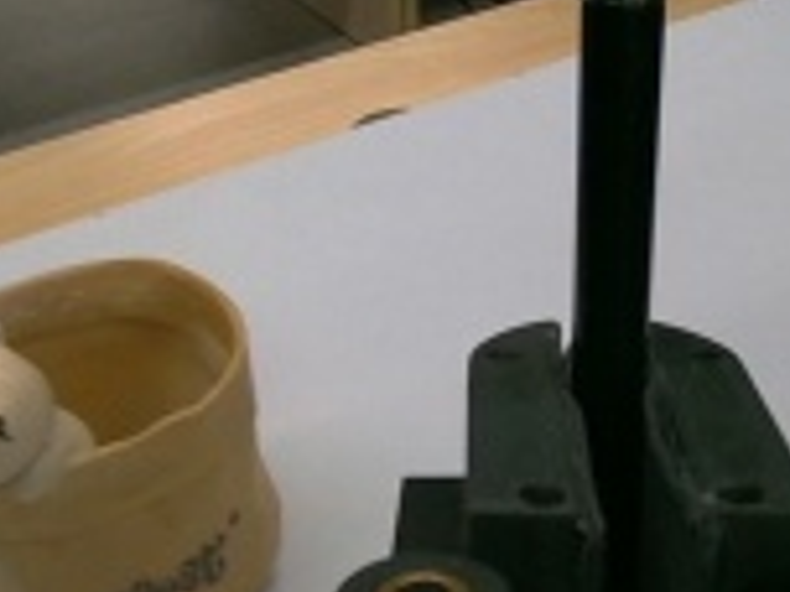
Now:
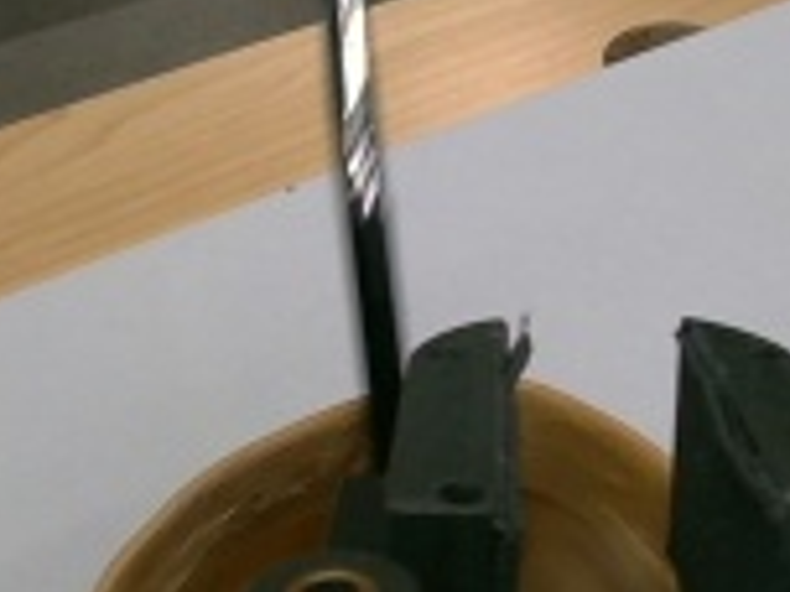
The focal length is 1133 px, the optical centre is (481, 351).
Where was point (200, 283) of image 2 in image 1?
[28, 272]
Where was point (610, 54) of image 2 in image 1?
[355, 130]
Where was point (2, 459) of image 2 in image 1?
out of view
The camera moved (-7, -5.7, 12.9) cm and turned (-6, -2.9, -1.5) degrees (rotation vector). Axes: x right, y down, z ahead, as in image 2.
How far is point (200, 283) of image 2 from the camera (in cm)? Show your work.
In image 1: (28, 272)
Lens distortion: small
Corrected for the turn = (28, 272) rotated by (6, 2.9, 1.5) degrees = (92, 143)
Shift in y = 143 - 283 = -140 px
Pixels from centre = 143 - 351 = -208 px
Depth = (focal length * move down - pixels from centre * move ahead) / shift = (1133 * (-5.7) - (-208) * 12.9) / (-140) = (-6458.1 - (-2683.2)) / (-140) = -3774.9 / (-140) = 27.0 cm
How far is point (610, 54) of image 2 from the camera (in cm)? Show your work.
In image 1: (355, 130)
Lens distortion: small
Corrected for the turn = (355, 130) rotated by (6, 2.9, 1.5) degrees = (418, 2)
Shift in x = 418 - 610 = -192 px
Pixels from centre = 418 - 481 = -63 px
Depth = (focal length * move right - pixels from centre * move ahead) / shift = (1133 * (-7) - (-63) * 12.9) / (-192) = (-7931 - (-812.7)) / (-192) = -7118.3 / (-192) = 37.1 cm
